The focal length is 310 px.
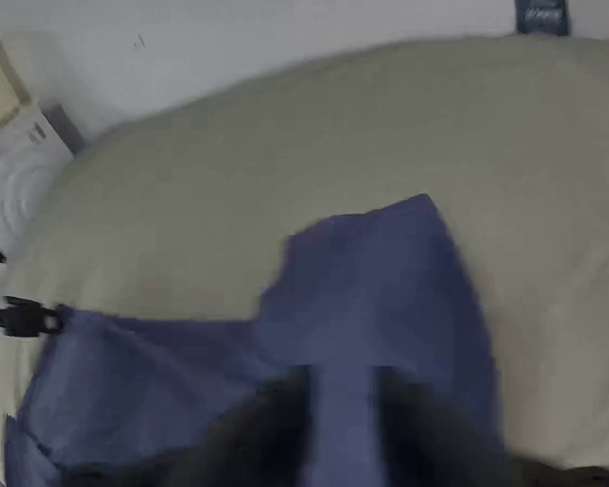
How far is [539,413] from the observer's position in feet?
0.49

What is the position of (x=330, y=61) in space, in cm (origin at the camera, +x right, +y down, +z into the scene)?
(5.4, -44.9, 68.3)

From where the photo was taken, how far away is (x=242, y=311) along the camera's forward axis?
0.947 feet

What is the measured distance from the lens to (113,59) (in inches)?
35.45

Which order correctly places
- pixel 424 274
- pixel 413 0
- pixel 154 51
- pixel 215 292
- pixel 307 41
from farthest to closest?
pixel 154 51
pixel 307 41
pixel 413 0
pixel 215 292
pixel 424 274

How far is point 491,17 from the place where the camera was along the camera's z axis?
1.935ft

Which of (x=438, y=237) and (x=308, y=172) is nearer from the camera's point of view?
(x=438, y=237)

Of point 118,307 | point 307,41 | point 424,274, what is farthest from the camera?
point 307,41

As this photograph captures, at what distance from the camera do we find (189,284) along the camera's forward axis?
344 mm

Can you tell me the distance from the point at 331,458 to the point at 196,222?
13.07 inches

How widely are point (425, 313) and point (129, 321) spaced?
333 millimetres

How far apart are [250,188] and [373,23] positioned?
2.127 feet

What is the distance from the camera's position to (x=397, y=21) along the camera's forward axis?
26.73 inches

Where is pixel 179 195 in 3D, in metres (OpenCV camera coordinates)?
(-0.205, -0.076, 0.480)

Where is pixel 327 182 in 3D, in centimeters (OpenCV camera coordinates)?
(2.7, -7.4, 37.0)

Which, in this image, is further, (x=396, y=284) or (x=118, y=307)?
(x=118, y=307)

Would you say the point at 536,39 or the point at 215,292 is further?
the point at 536,39

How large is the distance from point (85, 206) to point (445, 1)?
105.0 centimetres

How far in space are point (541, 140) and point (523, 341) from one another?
0.26 metres

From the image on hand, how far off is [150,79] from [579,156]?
48.58 inches

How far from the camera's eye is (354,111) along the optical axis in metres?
0.47

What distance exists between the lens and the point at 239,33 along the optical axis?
787 mm

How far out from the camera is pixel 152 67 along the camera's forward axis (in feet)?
3.00
